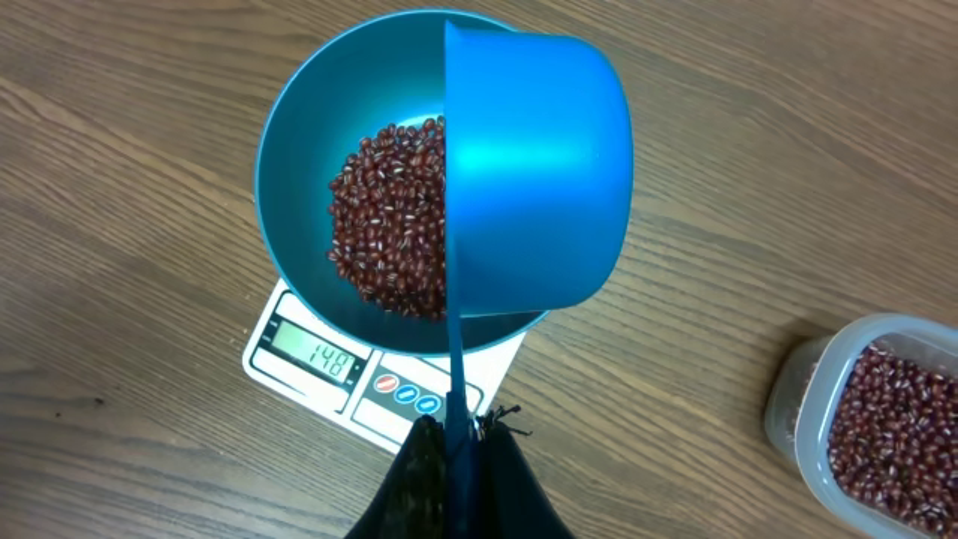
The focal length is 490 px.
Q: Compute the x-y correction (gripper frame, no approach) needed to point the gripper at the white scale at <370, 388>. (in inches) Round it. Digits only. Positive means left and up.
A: 3, -5
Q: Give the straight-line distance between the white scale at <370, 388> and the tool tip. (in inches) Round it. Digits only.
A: 9
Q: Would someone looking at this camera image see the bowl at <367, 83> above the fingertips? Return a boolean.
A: true
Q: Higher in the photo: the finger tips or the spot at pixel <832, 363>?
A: the spot at pixel <832, 363>
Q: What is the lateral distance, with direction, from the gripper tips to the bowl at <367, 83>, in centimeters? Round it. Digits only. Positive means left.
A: 6
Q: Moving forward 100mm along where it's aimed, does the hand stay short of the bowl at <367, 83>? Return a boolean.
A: true
